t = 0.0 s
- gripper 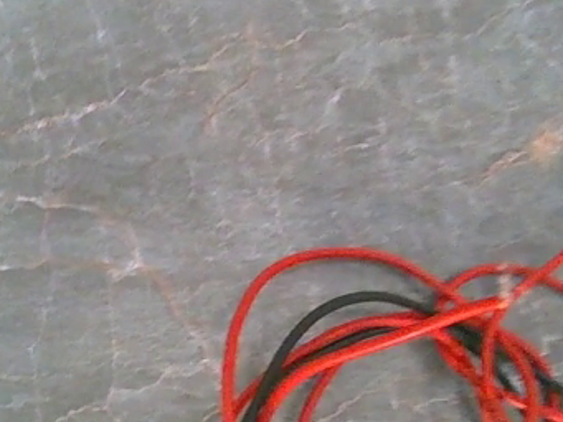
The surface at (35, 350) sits 18.0 cm from the camera.
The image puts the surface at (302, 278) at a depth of 20.8 cm.
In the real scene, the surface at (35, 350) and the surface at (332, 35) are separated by 14.7 cm, point to point.
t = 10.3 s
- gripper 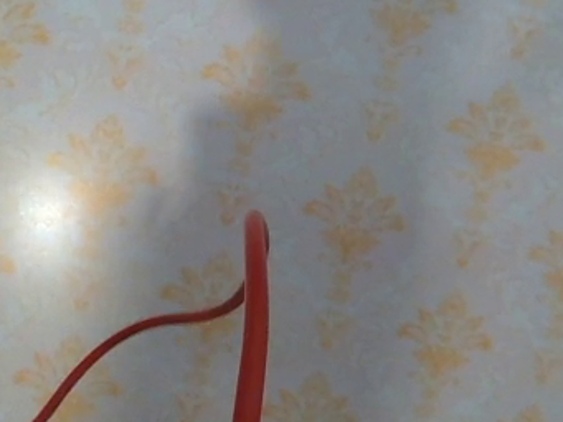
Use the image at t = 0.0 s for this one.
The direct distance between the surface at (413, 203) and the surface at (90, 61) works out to 11.8 cm.
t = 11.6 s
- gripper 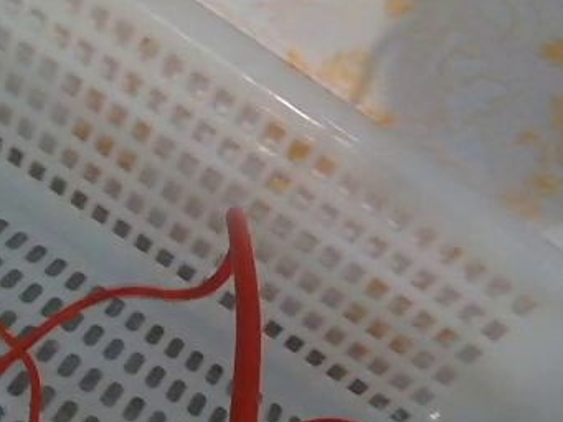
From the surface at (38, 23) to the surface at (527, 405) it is 22.0 cm.
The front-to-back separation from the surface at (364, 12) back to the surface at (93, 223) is 5.2 cm.
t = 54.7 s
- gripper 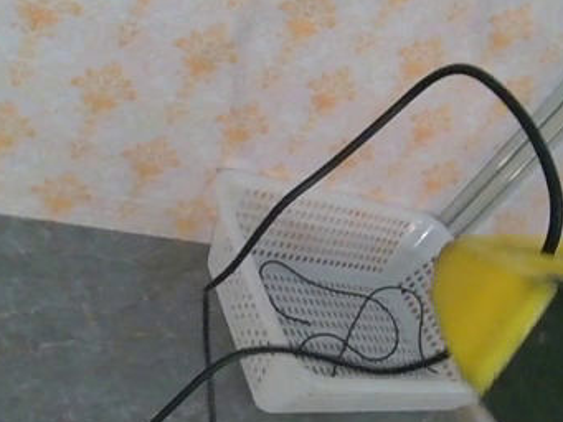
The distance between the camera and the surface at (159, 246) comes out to 69.6 cm.
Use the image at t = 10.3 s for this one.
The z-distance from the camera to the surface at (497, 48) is 38.1 cm.
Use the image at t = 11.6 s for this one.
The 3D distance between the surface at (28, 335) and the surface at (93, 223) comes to 5.3 cm.
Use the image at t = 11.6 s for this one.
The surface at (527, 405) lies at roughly 22.9 cm from the camera.
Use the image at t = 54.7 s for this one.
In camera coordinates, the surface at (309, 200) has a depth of 73.8 cm.
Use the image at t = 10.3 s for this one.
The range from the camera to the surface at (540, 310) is 40.7 cm.
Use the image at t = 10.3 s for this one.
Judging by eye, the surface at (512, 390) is 41.0 cm from the camera.
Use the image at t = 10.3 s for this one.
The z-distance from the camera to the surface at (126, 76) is 34.3 cm.
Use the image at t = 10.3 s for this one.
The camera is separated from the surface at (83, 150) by 34.3 cm.
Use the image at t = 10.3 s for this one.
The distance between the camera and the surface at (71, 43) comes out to 33.6 cm.
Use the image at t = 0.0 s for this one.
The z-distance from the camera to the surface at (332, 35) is 23.7 cm.
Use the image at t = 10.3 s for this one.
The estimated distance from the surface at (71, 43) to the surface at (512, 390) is 33.1 cm.
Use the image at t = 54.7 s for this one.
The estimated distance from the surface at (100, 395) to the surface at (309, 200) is 32.7 cm.
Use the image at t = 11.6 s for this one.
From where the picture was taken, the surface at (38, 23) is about 23.2 cm away.
